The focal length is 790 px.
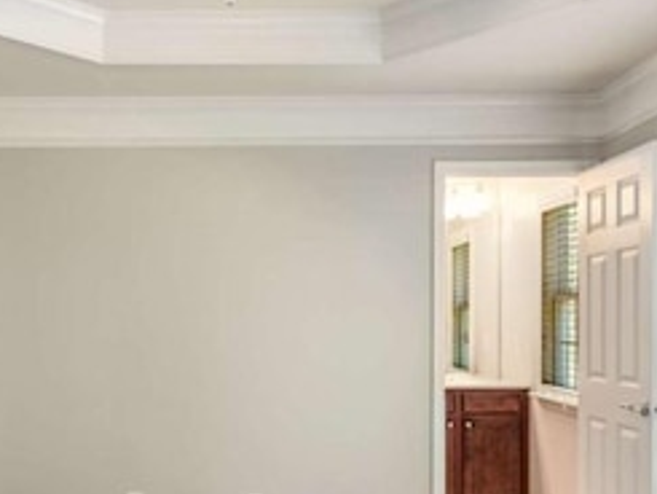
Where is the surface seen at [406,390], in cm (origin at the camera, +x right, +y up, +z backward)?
(39, -77, -421)

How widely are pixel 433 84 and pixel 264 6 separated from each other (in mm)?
993

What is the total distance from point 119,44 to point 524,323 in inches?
132

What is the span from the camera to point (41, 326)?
4.05 m

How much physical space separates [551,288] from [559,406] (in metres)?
0.80

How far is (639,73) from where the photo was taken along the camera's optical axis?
3.93m

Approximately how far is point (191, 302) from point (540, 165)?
1.97 meters

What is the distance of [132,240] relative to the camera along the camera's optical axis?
414 cm

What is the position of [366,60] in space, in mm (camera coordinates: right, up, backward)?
(144, 812, -3665)

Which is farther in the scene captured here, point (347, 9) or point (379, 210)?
point (379, 210)

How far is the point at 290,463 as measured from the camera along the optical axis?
4.11 m

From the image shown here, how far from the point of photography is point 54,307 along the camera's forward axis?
407 centimetres

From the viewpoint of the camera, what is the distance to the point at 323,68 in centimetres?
371

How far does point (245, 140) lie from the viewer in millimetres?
4224

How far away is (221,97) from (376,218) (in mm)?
1028

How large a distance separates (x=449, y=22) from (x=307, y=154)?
1.12 m

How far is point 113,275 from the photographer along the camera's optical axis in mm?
4115

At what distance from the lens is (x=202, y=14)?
3527 millimetres

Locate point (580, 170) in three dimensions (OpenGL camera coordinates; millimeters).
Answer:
(1287, 378, -4385)
